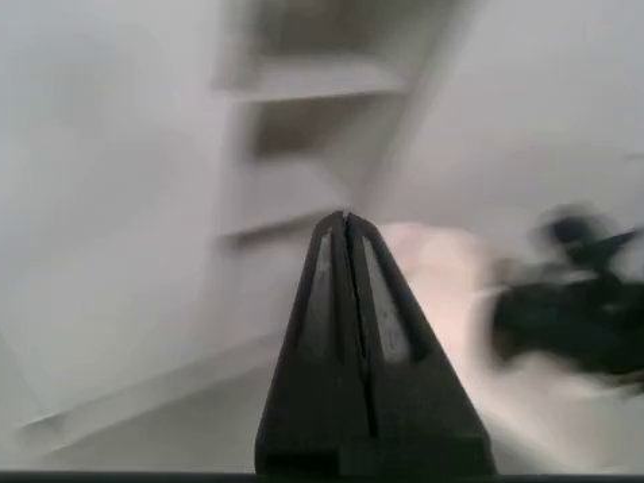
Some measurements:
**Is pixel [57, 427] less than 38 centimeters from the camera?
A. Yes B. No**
B

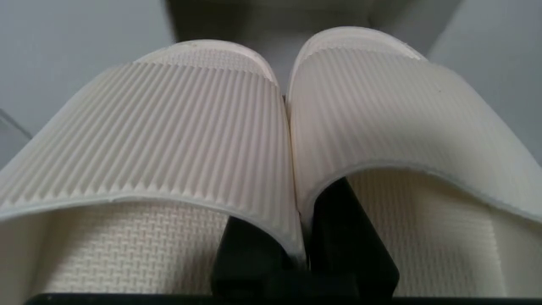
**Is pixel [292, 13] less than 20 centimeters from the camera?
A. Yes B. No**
B

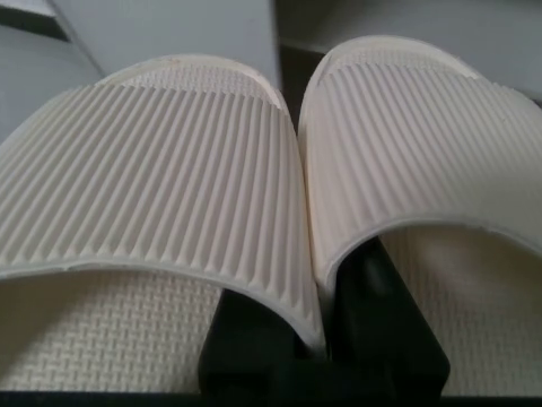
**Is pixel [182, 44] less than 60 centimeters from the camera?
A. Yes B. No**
A

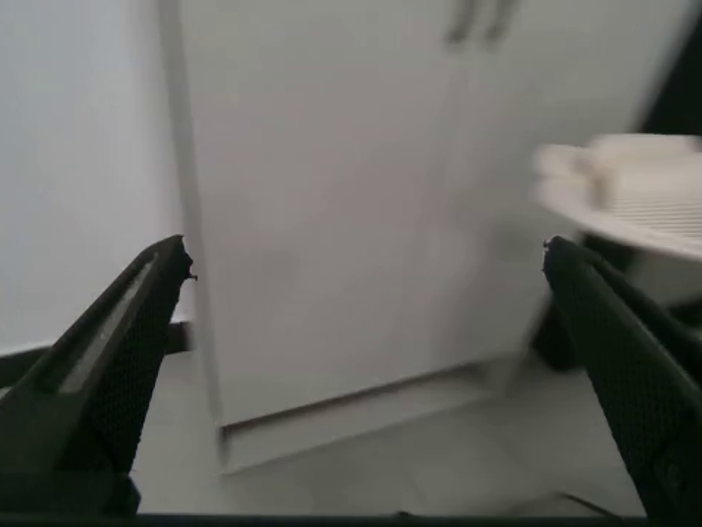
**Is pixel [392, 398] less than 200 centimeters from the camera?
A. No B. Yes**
B

